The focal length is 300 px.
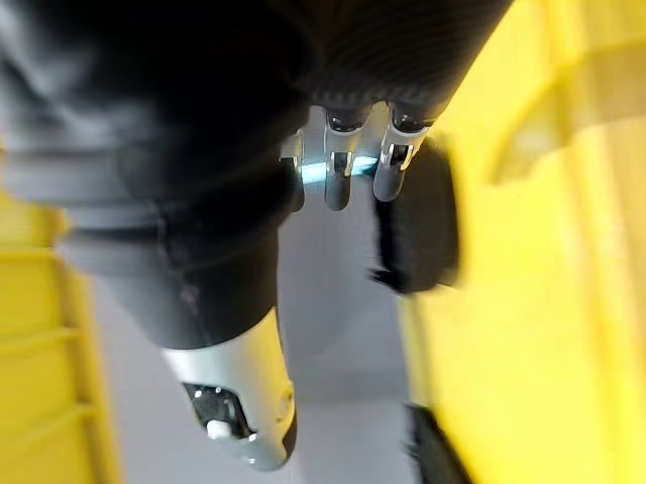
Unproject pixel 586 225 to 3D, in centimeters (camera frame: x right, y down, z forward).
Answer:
(13.7, -1.4, 15.4)

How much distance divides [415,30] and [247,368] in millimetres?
93

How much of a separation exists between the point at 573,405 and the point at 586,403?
1.1 centimetres

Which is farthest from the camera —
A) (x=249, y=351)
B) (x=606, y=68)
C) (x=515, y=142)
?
(x=515, y=142)

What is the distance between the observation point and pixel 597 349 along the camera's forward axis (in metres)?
0.155

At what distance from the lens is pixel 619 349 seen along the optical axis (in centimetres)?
14.2

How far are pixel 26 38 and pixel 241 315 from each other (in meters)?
0.060

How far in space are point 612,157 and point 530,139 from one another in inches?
2.23

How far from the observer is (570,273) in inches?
6.58

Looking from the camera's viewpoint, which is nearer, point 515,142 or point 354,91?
point 354,91

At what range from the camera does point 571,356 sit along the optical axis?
0.567 ft

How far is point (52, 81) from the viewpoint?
39 millimetres

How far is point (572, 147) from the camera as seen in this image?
156mm

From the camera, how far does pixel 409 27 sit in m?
0.061

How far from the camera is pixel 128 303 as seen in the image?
0.223 feet

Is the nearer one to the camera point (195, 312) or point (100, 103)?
point (100, 103)

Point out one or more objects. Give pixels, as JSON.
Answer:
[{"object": "dark housing", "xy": [419, 232]}]

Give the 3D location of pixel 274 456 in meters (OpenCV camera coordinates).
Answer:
(-0.017, 0.081, 0.121)
